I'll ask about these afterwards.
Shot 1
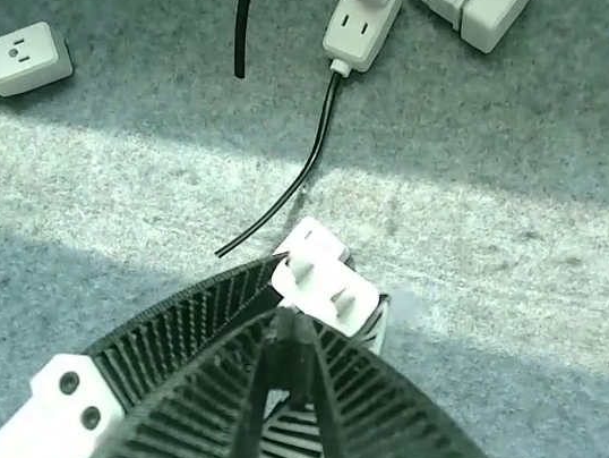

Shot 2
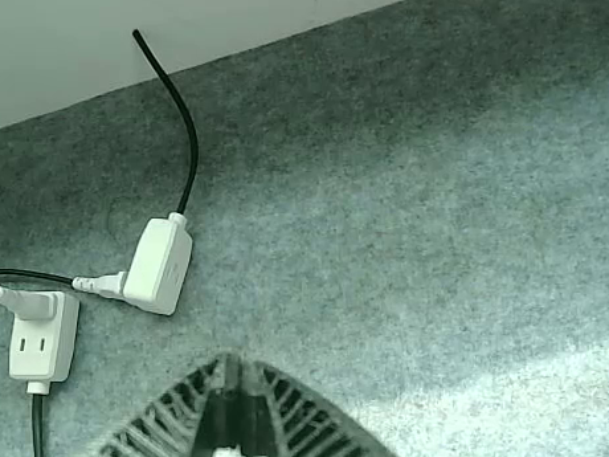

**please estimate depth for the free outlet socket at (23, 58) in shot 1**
0.305 m

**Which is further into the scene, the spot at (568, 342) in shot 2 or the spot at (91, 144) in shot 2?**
the spot at (91, 144) in shot 2

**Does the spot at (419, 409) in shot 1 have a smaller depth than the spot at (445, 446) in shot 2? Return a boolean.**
true

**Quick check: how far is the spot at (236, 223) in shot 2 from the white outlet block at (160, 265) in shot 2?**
0.055 m

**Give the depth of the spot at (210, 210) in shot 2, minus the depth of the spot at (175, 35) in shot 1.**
0.060 m

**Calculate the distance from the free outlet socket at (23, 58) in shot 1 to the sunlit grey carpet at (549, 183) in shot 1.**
0.303 m

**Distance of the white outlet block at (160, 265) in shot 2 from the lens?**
0.328 m

